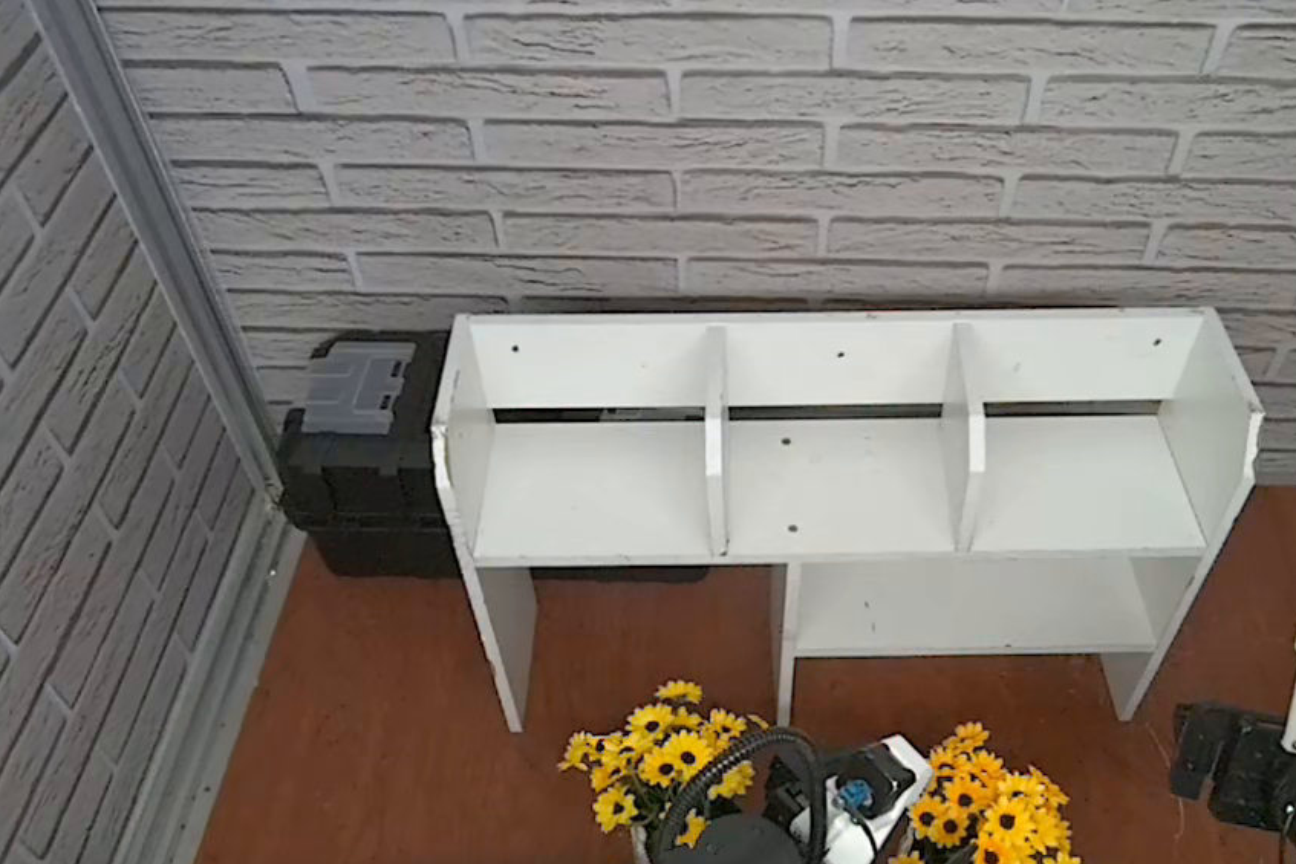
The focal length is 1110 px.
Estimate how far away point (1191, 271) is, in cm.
108.0
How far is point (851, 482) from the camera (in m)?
0.894
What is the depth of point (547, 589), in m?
1.115
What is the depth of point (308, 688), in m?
1.068
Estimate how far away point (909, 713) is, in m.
1.037
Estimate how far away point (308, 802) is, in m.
0.983
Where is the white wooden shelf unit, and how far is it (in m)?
(924, 477), 0.894 m
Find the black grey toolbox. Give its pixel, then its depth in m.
(357, 462), 1.026 m
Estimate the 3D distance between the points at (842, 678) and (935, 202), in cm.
45.5
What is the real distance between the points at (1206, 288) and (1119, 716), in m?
0.433
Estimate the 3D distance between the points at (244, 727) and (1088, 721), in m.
0.789
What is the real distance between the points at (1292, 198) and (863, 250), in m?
0.392
